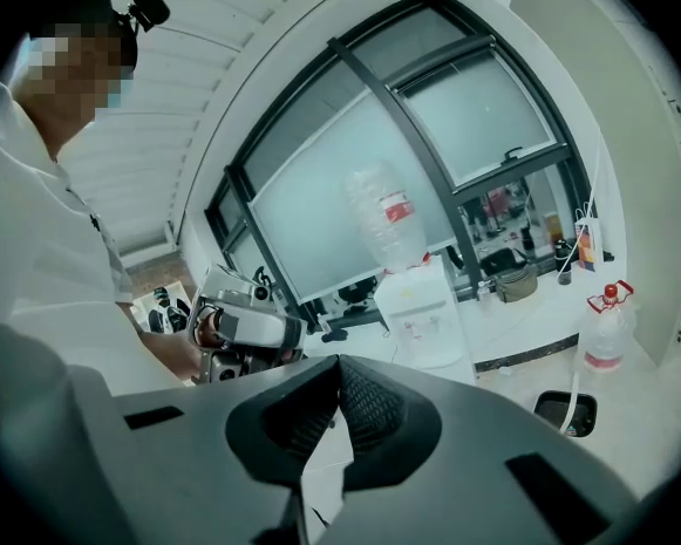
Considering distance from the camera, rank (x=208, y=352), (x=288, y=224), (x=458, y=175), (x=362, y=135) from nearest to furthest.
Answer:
1. (x=208, y=352)
2. (x=458, y=175)
3. (x=362, y=135)
4. (x=288, y=224)

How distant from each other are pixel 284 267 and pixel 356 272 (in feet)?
2.900

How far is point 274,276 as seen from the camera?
1.900m

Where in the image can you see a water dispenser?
(417, 317)

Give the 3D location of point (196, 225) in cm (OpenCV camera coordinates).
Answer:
(-218.5, -71.3, 221.7)

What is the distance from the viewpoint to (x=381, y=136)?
1.004 meters

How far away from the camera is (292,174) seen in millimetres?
1454

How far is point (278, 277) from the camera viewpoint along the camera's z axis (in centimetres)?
191.1

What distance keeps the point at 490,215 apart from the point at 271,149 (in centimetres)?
202.2

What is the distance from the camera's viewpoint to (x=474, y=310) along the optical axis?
94.6cm

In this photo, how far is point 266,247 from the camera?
188.5cm

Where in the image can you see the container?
(605,334)

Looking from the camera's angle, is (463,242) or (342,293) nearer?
(463,242)

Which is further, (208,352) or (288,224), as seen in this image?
(288,224)

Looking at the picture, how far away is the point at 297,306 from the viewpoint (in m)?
1.963

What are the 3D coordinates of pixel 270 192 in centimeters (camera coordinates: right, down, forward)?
(-71.8, -81.4, 165.5)

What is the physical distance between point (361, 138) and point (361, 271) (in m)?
1.010

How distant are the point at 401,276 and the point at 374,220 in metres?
0.255

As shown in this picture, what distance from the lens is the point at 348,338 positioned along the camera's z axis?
1529 mm
